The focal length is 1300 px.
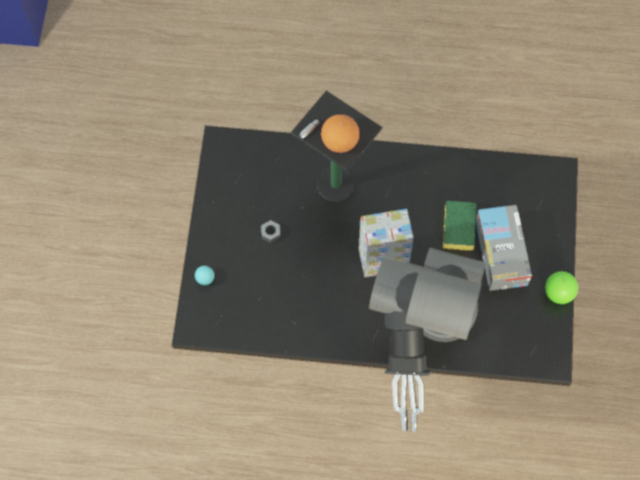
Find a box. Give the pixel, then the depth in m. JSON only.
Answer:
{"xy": [503, 247], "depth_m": 2.737}

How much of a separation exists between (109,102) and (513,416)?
5.001 ft

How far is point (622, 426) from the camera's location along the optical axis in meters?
3.548

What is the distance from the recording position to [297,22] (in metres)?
4.044

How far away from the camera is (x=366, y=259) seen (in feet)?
8.809

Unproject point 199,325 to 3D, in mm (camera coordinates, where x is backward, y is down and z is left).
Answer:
(-2741, 180, 254)

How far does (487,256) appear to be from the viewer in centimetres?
273.7

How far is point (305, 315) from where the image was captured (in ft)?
9.015

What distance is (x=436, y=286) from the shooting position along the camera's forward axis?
2339 mm

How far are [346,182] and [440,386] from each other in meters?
0.950

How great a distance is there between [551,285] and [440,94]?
4.417 ft

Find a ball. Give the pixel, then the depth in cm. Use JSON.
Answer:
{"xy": [204, 275], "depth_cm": 274.3}

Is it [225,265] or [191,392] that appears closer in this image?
[225,265]

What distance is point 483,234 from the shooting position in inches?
108.32

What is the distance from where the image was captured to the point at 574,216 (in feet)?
9.288

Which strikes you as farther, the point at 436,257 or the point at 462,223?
the point at 462,223

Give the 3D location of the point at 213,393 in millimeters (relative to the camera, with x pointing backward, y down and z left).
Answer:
(-3590, 424, 294)

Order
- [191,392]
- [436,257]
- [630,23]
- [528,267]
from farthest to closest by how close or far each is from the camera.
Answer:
1. [630,23]
2. [191,392]
3. [528,267]
4. [436,257]

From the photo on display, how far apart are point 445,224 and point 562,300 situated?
29.7 centimetres
